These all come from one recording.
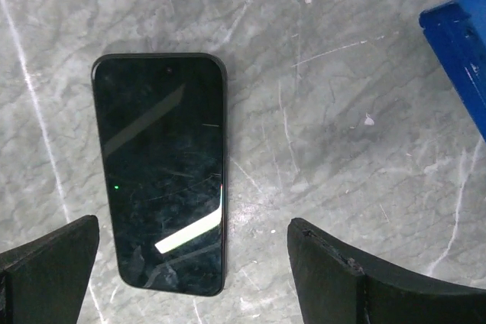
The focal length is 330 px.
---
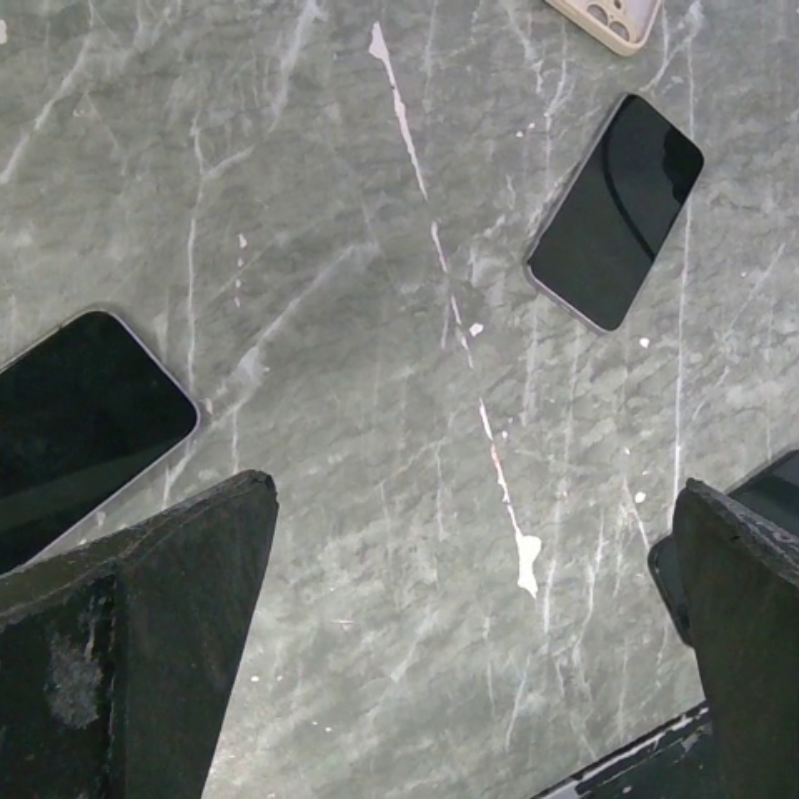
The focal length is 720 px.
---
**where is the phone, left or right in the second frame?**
right

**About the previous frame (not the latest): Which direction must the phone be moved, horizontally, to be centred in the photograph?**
right

